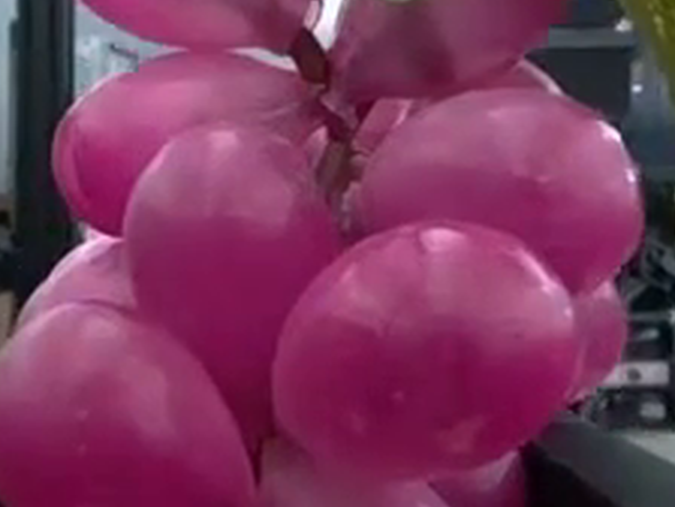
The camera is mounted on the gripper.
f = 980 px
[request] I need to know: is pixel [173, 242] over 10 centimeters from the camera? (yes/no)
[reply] No
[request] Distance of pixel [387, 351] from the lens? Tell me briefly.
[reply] About 7.1 centimeters from the camera.
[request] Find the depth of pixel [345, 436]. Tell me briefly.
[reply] Depth: 7.4 centimeters.
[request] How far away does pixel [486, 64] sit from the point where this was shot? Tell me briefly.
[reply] Roughly 9.1 centimeters from the viewpoint.
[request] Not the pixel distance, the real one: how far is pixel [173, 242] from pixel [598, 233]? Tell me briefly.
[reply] Around 3.4 centimeters.
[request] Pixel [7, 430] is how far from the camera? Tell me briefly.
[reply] 7.1 centimeters from the camera.
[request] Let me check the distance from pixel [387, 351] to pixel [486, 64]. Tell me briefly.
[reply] approx 3.3 centimeters
